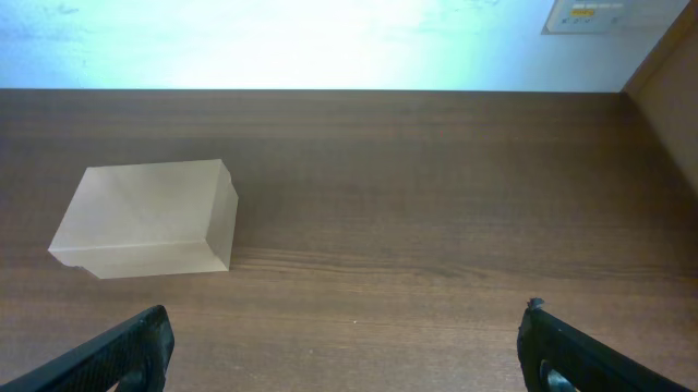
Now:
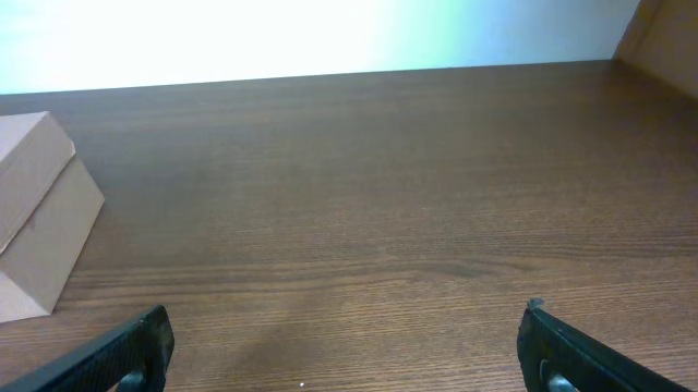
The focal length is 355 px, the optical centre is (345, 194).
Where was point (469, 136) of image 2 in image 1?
[475, 169]
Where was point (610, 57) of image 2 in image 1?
[618, 90]
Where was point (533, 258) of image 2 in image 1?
[489, 270]
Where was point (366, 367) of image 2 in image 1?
[386, 318]
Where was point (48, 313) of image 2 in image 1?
[227, 269]
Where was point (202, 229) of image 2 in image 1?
[298, 226]
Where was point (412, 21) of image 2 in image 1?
[452, 57]
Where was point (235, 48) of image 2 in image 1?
[311, 68]
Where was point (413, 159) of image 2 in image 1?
[432, 186]
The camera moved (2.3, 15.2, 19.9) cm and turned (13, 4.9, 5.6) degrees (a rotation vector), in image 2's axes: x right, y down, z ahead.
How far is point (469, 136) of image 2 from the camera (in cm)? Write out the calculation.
In image 1: (475, 169)
Lens distortion: small
Corrected for the turn = (475, 169) rotated by (-13, -4.9, -5.6) degrees = (443, 239)
Shift in y = 239 - 136 = 103 px
Pixels from centre = 239 - 194 = 45 px
Depth = (focal length · move down - pixels from centre · move ahead) / shift = (355 · 15.2 - 45 · 19.9) / 103 = (5396 - 895.5) / 103 = 4500.5 / 103 = 43.7 cm
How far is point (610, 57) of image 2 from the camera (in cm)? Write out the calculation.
In image 1: (618, 90)
Lens distortion: small
Corrected for the turn = (618, 90) rotated by (-13, -4.9, -5.6) degrees = (556, 155)
Shift in y = 155 - 57 = 98 px
Pixels from centre = 155 - 194 = -39 px
Depth = (focal length · move down - pixels from centre · move ahead) / shift = (355 · 15.2 - (-39) · 19.9) / 98 = (5396 - (-776.1)) / 98 = 6172.1 / 98 = 63.0 cm
